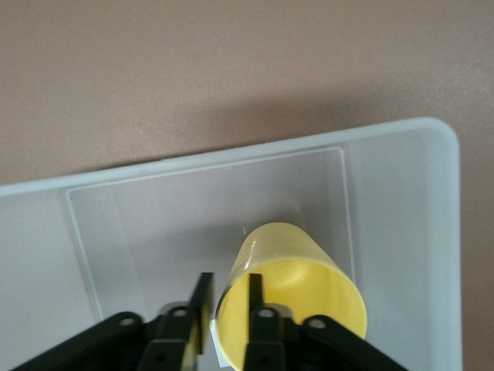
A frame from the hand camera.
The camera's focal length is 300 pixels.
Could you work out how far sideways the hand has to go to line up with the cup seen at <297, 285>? Right by 4.6 cm
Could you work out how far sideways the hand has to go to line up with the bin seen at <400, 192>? Right by 12.5 cm
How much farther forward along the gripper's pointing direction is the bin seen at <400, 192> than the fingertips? ~6.7 cm
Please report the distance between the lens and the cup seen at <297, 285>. ~22.5 cm
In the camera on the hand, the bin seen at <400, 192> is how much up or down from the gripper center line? Up by 5.4 cm
